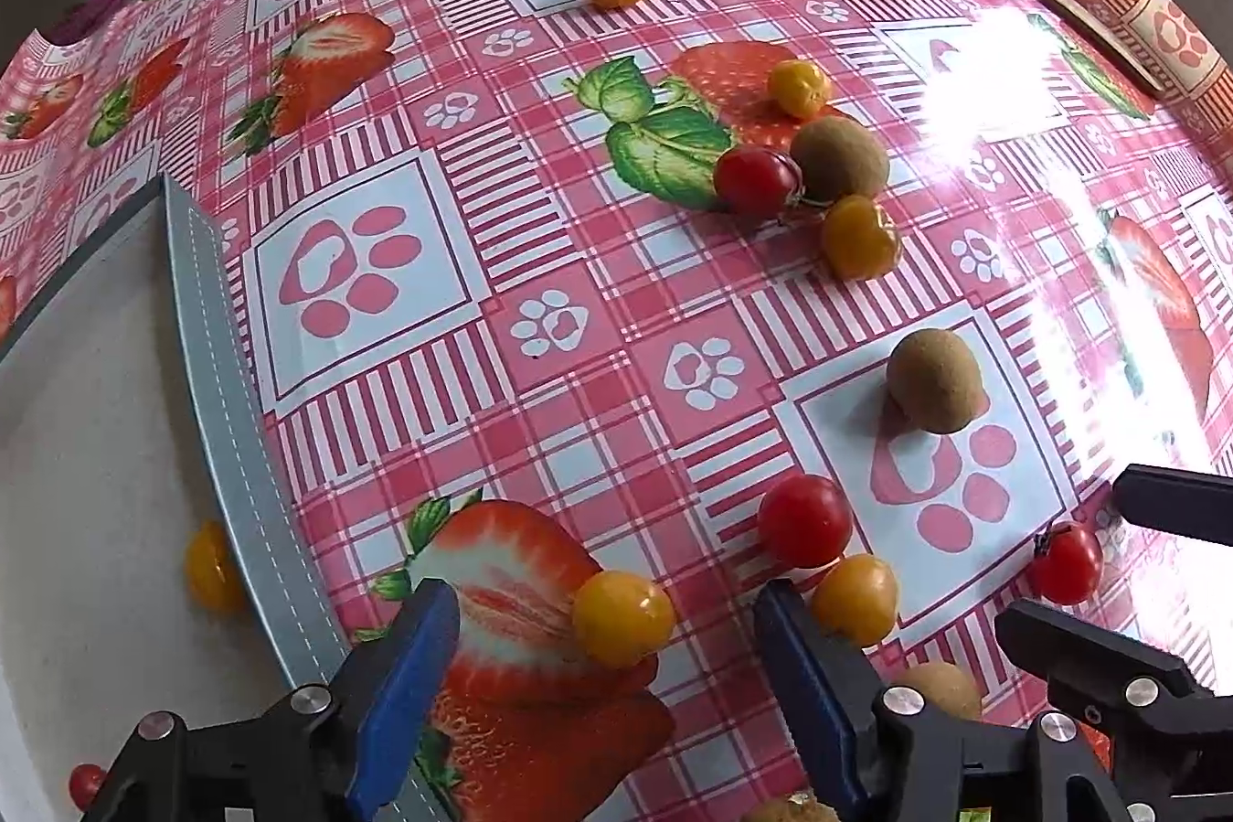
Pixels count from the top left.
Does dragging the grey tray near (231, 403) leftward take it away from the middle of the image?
Yes.
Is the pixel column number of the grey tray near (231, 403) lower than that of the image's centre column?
Yes.
